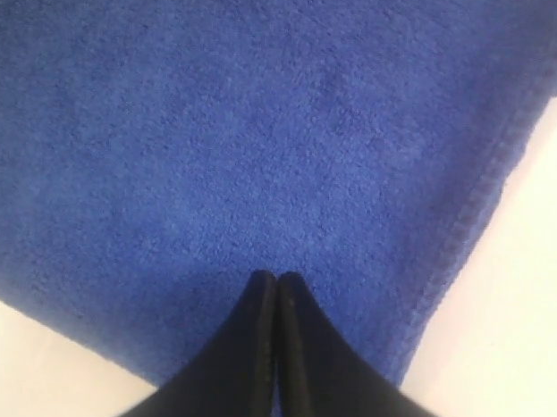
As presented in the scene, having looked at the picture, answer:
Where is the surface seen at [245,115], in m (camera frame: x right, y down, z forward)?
(-0.010, -0.029, 0.135)

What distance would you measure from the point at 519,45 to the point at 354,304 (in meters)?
0.089

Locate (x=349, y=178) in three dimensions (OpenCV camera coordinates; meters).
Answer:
(0.022, -0.009, 0.134)

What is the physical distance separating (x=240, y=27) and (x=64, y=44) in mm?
56

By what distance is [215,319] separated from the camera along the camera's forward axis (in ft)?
0.468

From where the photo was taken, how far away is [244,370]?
0.240 ft

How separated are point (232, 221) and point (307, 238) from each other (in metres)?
0.024

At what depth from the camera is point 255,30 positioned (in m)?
0.132

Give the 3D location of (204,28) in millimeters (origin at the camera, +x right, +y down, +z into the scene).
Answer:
(-23, -55, 133)

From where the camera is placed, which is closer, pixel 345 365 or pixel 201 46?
pixel 345 365

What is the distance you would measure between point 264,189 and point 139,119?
0.045 metres

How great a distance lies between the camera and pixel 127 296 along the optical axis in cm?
14.4

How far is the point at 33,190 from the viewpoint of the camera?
0.143 m

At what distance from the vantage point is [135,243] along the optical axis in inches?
5.60

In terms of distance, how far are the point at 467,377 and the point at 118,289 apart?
0.116 meters

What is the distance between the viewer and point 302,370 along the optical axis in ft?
0.243

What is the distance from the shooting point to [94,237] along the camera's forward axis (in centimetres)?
14.3

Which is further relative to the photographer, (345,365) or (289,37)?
(289,37)

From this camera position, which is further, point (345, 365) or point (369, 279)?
point (369, 279)

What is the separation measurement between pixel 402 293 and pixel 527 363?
0.047 m

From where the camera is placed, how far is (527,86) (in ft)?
0.416
